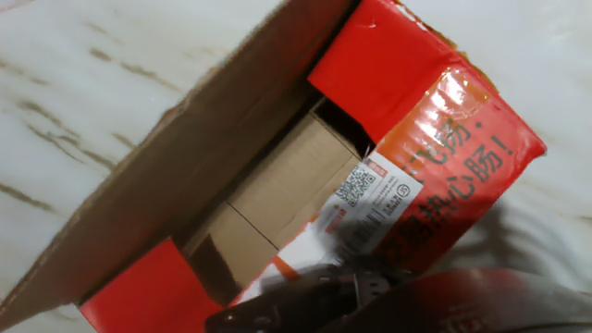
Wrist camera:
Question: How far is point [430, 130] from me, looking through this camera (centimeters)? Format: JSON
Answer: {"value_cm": 18.9}

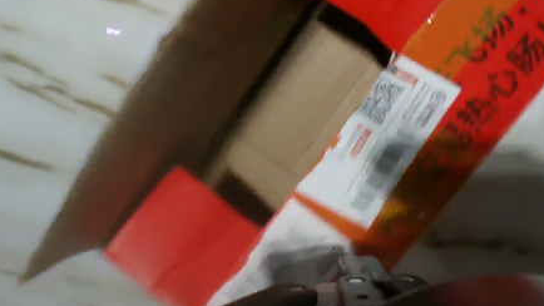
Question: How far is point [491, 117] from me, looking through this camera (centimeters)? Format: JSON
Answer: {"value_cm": 24.1}

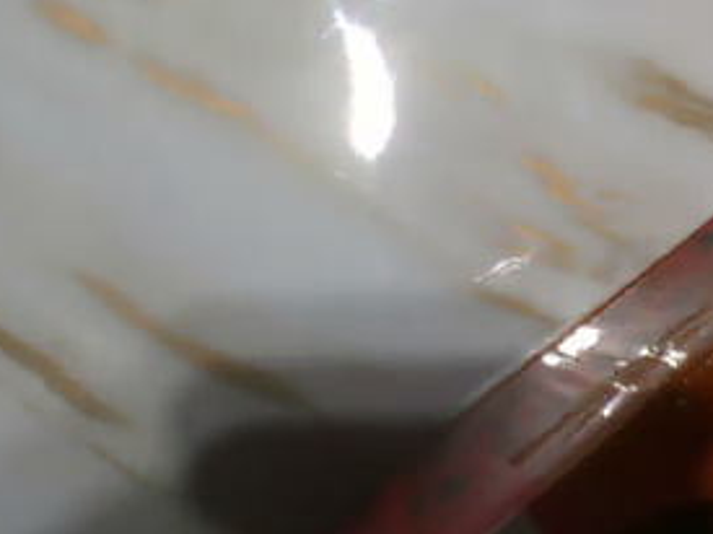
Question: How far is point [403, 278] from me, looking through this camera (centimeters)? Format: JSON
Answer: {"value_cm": 32.7}

